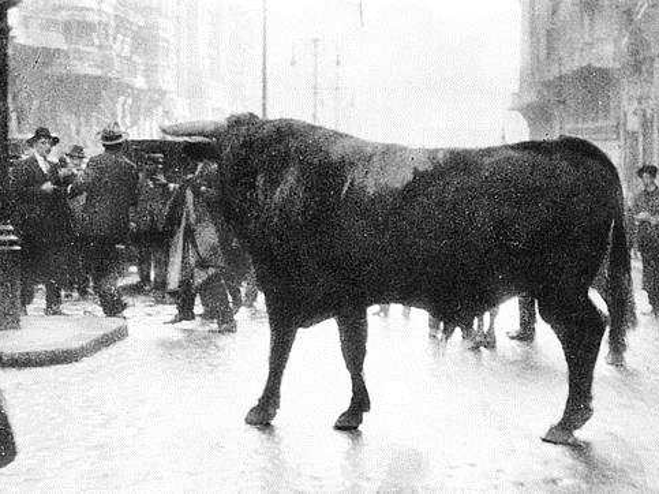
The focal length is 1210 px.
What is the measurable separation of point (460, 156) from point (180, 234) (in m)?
5.46

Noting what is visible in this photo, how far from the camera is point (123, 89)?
2420 inches

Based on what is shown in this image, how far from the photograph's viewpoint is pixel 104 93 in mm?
58794

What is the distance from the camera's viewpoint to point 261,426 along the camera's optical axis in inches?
277

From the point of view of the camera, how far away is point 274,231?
7280 millimetres

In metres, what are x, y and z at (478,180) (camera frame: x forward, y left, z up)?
(6.78, -0.83, 0.37)

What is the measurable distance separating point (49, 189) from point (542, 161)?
7.35m

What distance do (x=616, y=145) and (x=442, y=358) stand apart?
2979 centimetres

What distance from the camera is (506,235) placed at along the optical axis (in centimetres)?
672

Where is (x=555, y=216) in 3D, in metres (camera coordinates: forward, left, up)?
(6.72, -1.26, 0.17)

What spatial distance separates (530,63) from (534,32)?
1.47 meters

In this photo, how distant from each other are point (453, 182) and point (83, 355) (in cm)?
417

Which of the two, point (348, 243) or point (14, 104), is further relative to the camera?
point (14, 104)

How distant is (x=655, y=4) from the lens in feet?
104

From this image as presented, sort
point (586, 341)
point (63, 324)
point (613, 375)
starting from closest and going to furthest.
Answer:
point (586, 341), point (613, 375), point (63, 324)

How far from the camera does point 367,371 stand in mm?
9086

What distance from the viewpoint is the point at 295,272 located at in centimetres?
727

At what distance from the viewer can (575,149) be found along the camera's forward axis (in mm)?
6857

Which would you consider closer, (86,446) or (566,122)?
(86,446)

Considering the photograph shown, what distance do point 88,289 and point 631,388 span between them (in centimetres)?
897

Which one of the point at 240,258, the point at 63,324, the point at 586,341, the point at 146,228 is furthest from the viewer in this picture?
the point at 146,228

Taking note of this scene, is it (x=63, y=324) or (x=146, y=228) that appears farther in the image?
(x=146, y=228)

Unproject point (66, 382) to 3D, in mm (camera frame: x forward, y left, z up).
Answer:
(8535, 1869, -964)
